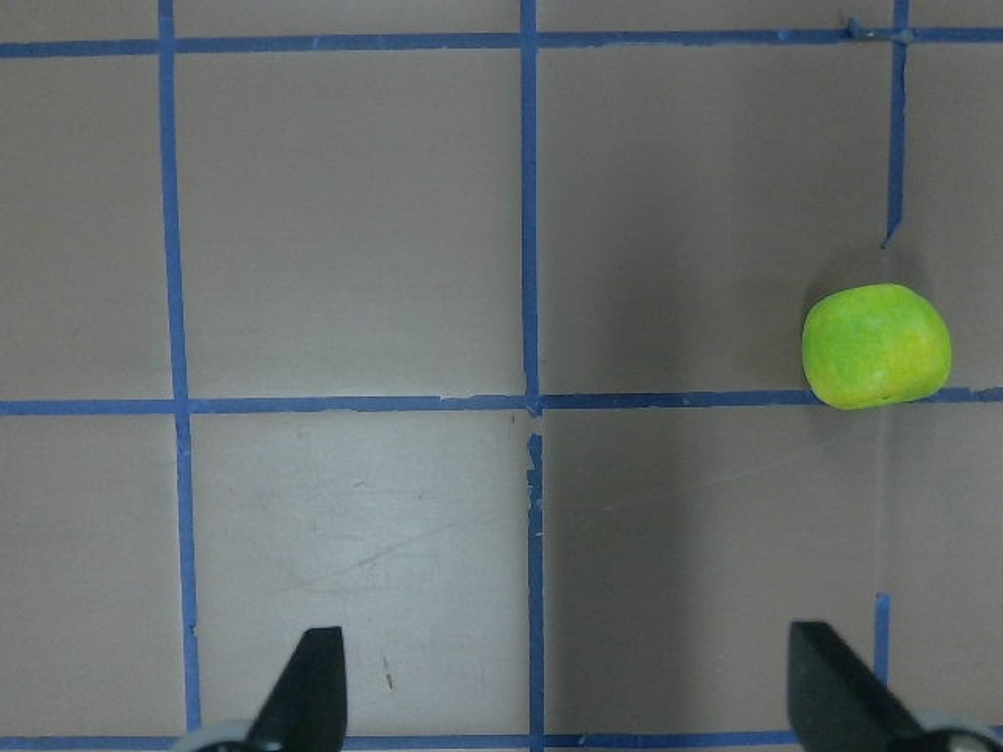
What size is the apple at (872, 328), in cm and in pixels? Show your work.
True size ≈ 7.2 cm
Opposite edges: (865, 285), (885, 403)
Apparent size = sqrt((885 - 865)^2 + (403 - 285)^2) = 120 px
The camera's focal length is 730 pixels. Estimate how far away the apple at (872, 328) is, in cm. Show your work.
Depth = focal length * true size / apparent size = 730 * 7.2 / 120 = 43.8 cm
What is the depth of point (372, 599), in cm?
50.4
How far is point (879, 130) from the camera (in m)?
0.479
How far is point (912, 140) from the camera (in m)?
0.480
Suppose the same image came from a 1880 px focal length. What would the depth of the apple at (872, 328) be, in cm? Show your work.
Depth = focal length * true size / apparent size = 1880 * 7.2 / 120 = 112.8 cm
